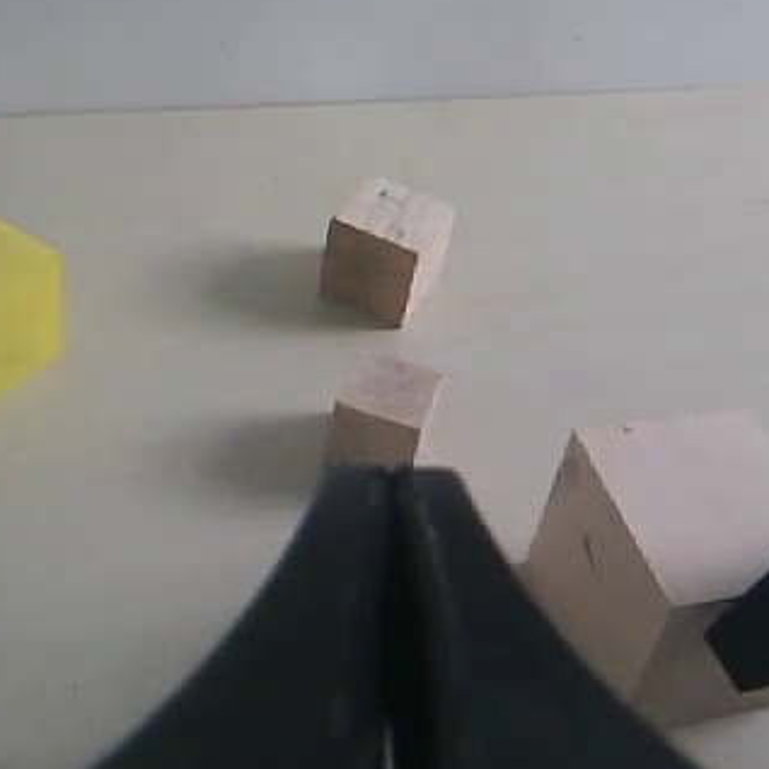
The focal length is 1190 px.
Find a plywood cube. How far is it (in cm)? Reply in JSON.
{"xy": [385, 243], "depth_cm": 57.7}
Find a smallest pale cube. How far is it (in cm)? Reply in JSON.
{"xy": [380, 414], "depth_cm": 49.0}
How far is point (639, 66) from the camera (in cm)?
83.6
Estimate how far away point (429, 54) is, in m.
0.77
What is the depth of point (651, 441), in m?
0.45
